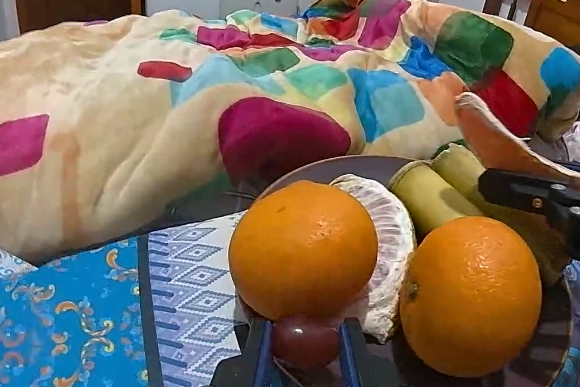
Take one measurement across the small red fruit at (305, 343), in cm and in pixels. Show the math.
Real size: about 1.9 cm
Opposite edges: (304, 370), (307, 318)
Apparent size = sqrt((307 - 304)^2 + (370 - 318)^2) = 52 px
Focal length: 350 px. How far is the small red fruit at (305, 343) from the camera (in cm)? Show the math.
Distance = focal length * real size / apparent size = 350 * 1.9 / 52 = 12.8 cm
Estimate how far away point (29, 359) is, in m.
0.134
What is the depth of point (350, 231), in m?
0.134
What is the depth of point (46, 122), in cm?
32.6
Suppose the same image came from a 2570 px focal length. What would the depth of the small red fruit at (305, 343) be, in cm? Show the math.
Distance = focal length * real size / apparent size = 2570 * 1.9 / 52 = 93.9 cm
